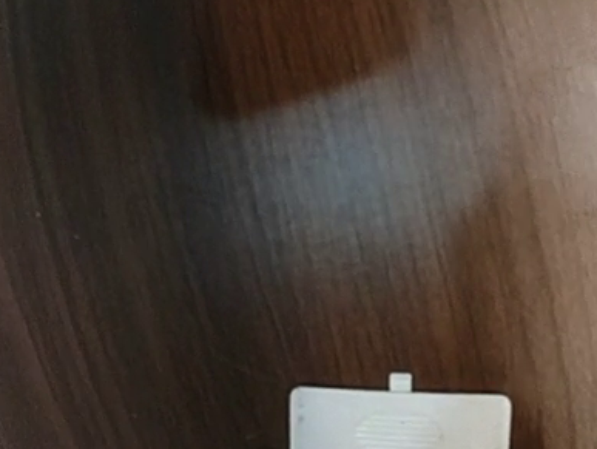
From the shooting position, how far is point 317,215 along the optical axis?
0.375 feet

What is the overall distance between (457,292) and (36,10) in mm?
145

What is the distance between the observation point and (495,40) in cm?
10.3

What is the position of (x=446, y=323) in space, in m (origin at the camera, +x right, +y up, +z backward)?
(0.031, -0.021, -0.106)

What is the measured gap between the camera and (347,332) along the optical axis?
0.369 ft

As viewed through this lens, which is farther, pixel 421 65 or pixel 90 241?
pixel 90 241

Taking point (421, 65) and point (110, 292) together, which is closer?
point (421, 65)

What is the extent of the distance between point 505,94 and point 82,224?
0.110 metres

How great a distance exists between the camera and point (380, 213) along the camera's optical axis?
0.362 ft

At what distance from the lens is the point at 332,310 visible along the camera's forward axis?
0.113 meters

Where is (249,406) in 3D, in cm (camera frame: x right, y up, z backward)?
(-1.3, -4.3, -11.9)

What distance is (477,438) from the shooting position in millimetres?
100

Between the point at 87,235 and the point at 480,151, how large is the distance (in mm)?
100

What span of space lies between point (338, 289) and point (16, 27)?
12.9 centimetres

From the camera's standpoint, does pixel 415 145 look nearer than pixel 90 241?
Yes

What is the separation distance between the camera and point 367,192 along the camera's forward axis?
11.1cm

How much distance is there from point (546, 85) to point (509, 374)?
0.209 ft

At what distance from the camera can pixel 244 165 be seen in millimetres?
119

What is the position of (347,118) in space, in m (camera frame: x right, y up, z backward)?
(0.011, 0.023, -0.113)

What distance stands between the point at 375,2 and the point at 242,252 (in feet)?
0.212

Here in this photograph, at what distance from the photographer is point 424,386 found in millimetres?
108
